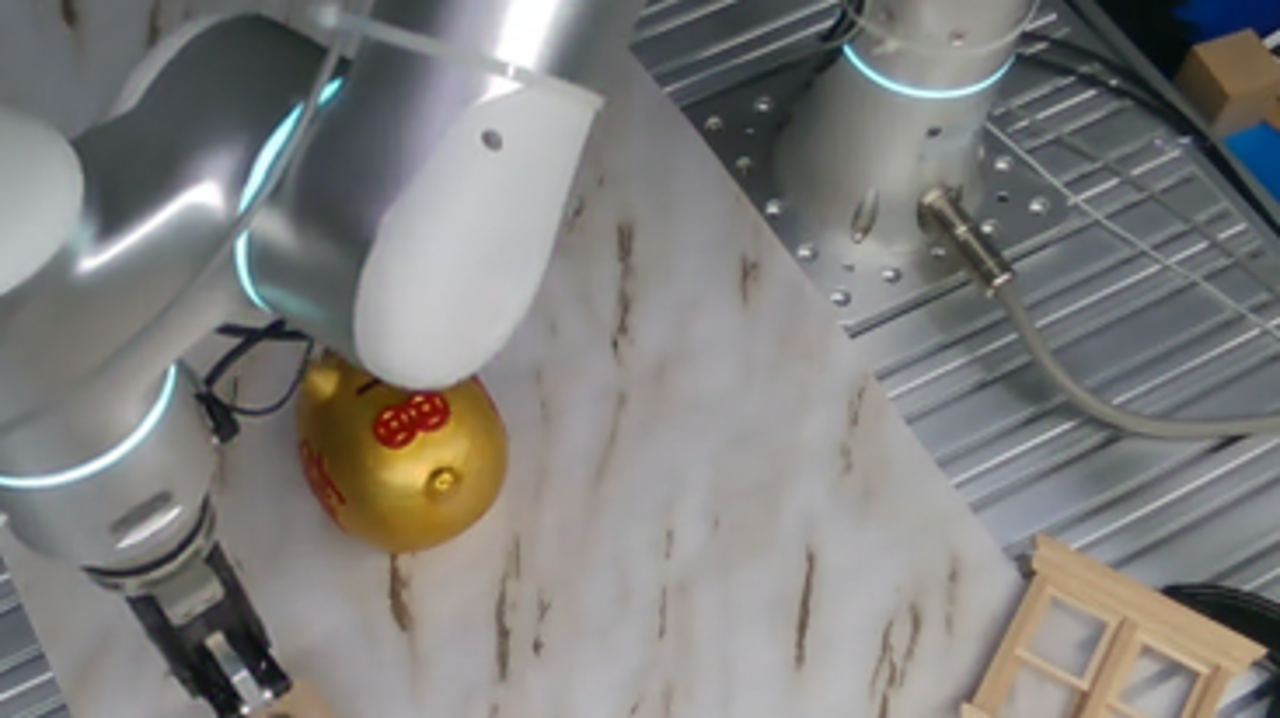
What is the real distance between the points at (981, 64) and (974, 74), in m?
0.009
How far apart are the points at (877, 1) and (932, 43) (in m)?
0.045
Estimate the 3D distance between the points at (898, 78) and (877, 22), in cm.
4.3
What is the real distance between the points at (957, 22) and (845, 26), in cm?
9.0
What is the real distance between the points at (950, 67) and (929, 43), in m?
0.027
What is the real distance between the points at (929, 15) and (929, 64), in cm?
4.2
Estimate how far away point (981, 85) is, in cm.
107.9
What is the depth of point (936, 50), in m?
1.040
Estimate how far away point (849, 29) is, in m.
1.081
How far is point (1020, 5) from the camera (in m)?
1.019
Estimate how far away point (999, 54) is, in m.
1.057
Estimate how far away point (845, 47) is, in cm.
109.2
